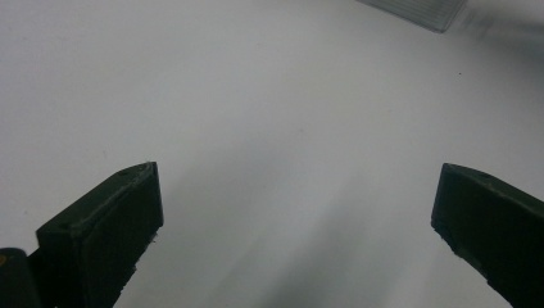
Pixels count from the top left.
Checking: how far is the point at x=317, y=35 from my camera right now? 0.269 m
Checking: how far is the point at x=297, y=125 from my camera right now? 0.198 m
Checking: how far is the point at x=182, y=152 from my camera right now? 0.177 m
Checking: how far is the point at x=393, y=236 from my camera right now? 0.155 m
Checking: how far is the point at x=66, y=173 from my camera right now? 0.162 m
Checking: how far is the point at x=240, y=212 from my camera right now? 0.157 m
